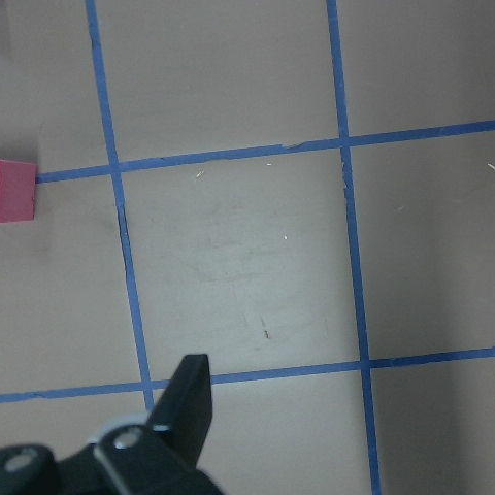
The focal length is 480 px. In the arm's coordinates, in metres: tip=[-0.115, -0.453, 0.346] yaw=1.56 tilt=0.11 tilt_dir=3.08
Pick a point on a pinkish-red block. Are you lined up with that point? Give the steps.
Pinkish-red block: at (7, 180)
Spot straight below the gripper: (336, 249)
Offset right in the image: about -0.316 m
Offset up in the image: about 0.077 m
Image right, in the arm's axes = (cos(yaw), sin(yaw)) = (cos(1.56), sin(1.56)) = (0.011, 1.000)
Image up, in the arm's axes = (-sin(yaw), cos(yaw)) = (-1.000, 0.011)
Move = offset right * image right + offset up * image up = -0.316 * (0.011, 1.000) + 0.077 * (-1.000, 0.011) = (-0.080, -0.315) m
Goal = tip + move = (-0.115, -0.453) + (-0.080, -0.315) = (-0.195, -0.768) m
Distance to move = sqrt((-0.080)^2 + (-0.315)^2) = 0.325 m
Lined up (within 0.02 m)? 0.325 >= 0.02, so no
